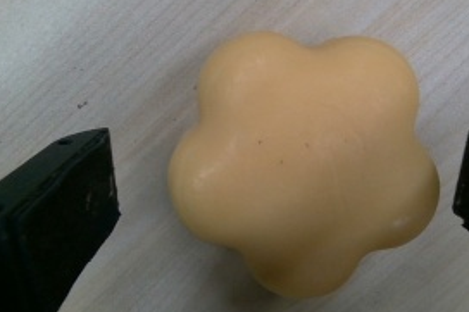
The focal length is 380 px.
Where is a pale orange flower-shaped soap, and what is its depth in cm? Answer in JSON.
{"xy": [302, 164], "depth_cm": 7.9}
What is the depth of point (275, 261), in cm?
8.4
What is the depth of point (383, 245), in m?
0.087
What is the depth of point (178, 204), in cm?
8.3
